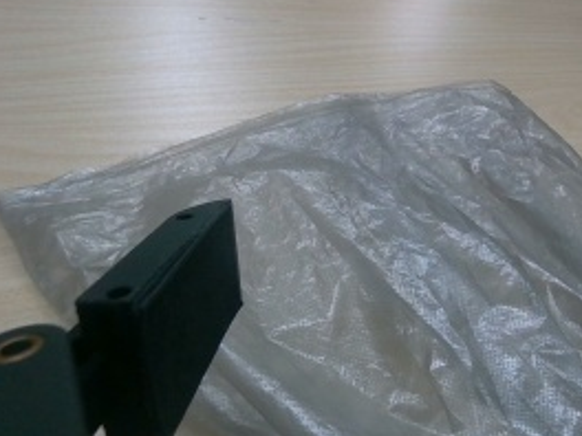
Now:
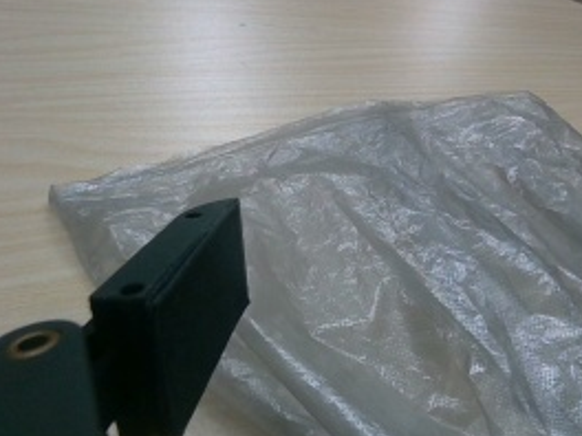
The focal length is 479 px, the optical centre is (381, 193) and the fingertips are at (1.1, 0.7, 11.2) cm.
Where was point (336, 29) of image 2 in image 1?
[299, 21]
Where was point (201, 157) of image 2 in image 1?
[157, 157]
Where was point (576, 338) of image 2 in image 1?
[537, 327]
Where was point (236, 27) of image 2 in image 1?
[196, 21]
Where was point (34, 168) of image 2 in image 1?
out of view
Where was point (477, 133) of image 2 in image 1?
[441, 124]
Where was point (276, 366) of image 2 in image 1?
[230, 372]
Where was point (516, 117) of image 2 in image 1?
[480, 107]
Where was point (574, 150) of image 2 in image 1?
[538, 139]
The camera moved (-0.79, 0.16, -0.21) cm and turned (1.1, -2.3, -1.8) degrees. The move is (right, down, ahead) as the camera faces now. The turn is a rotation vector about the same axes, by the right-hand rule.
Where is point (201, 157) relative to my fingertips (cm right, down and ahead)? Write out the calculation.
In image 1: (157, 157)
Lens distortion: small
Corrected for the turn = (157, 157) rotated by (-1.1, 2.3, 1.8) degrees = (181, 160)
Shift in x = 181 - 201 = -20 px
Pixels from centre = 181 - 381 = -200 px
Depth = (focal length * move right - pixels from centre * move ahead) / shift = (479 * (-0.79) - (-200) * (-0.21)) / (-20) = (-378.41 - 42) / (-20) = -420.41 / (-20) = 21.0 cm
Right of the camera = (x - centre x) * depth / focal length = (201 - 381) * 21.0 / 479 = -7.9 cm
Down from the camera = (y - centre y) * depth / focal length = (157 - 193) * 21.0 / 479 = -1.6 cm
Offset = (right, down, depth) - fingertips = (-7.9, -1.6, 21.0) - (1.1, 0.7, 11.2) = (-9.0, -2.3, 9.8) cm
Between the fingers? no
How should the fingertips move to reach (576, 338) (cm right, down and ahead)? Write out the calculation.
In image 1: (537, 327)
Lens distortion: small
Corrected for the turn = (537, 327) rotated by (-1.1, 2.3, 1.8) degrees = (555, 344)
Shift in x = 555 - 576 = -21 px
Pixels from centre = 555 - 381 = 174 px
Depth = (focal length * move right - pixels from centre * move ahead) / shift = (479 * (-0.79) - 174 * (-0.21)) / (-21) = (-378.41 - (-36.54)) / (-21) = -341.87 / (-21) = 16.3 cm
Right of the camera = (x - centre x) * depth / focal length = (576 - 381) * 16.3 / 479 = 6.6 cm
Down from the camera = (y - centre y) * depth / focal length = (338 - 193) * 16.3 / 479 = 4.9 cm
Offset = (right, down, depth) - fingertips = (6.6, 4.9, 16.3) - (1.1, 0.7, 11.2) = (5.5, 4.2, 5.1) cm
Between the fingers? no
